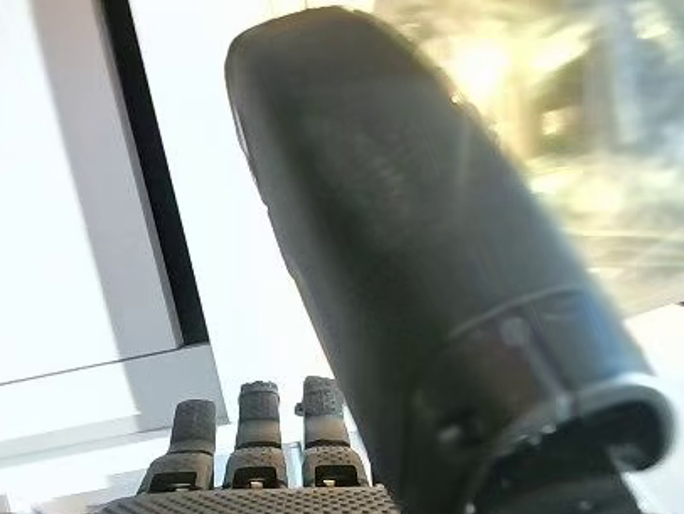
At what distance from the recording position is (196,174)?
318mm

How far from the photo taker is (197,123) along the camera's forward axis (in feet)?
1.033

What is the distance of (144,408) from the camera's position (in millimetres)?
355

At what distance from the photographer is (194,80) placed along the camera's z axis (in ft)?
1.024

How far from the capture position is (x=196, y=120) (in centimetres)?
31.5

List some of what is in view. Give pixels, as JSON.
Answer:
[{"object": "bottle", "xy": [634, 91]}]

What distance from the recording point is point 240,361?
33.4cm
